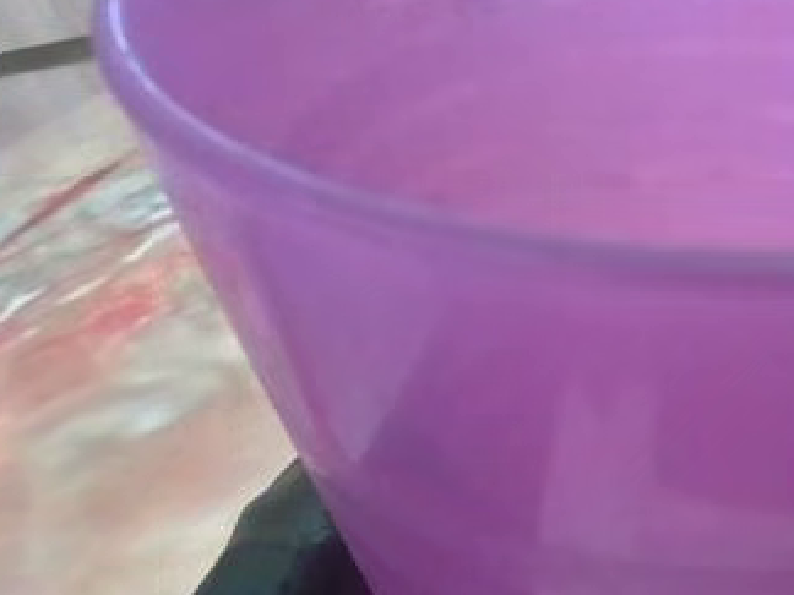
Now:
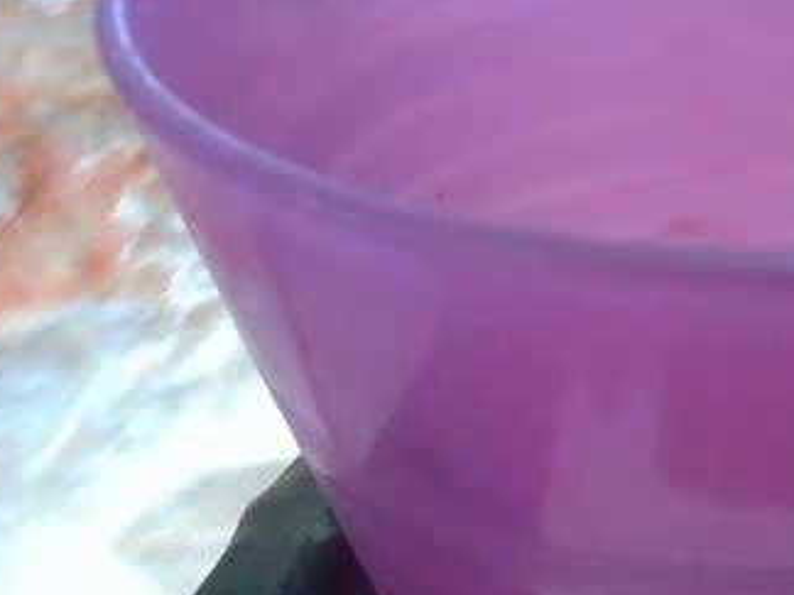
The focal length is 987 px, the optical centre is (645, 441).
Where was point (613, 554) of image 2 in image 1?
moved
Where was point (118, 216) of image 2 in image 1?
hidden
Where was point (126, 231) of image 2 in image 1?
hidden
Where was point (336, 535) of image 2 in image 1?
on the gripper
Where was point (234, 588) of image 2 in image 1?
on the gripper
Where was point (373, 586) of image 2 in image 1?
on the gripper
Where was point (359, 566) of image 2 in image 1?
on the gripper
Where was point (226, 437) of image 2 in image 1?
out of view
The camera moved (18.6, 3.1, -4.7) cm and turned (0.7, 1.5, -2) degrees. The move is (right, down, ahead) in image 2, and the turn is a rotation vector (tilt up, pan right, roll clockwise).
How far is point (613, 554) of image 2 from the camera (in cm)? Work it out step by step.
Same point in image 1: it moved, so can't triangulate
Depth ≈ 5.3 cm
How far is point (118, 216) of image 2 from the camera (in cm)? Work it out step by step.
Same point in image 1: hidden, so can't triangulate
Depth ≈ 34.4 cm
